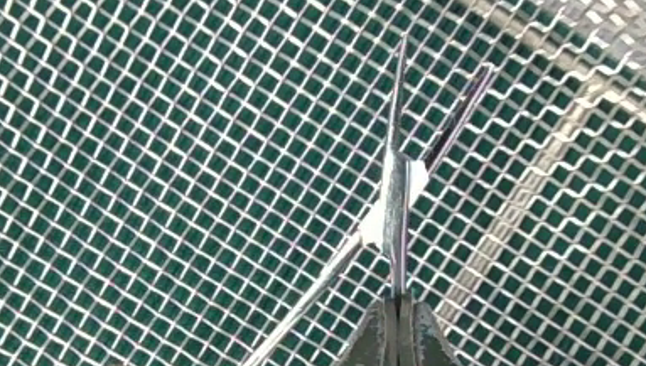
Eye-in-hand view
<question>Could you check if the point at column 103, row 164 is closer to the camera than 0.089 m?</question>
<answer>no</answer>
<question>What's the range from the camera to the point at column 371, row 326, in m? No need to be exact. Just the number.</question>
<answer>0.12</answer>
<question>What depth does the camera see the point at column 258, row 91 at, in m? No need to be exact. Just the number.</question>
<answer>0.20</answer>
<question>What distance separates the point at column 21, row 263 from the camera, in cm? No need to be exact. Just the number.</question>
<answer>20</answer>
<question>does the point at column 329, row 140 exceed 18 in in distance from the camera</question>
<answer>no</answer>
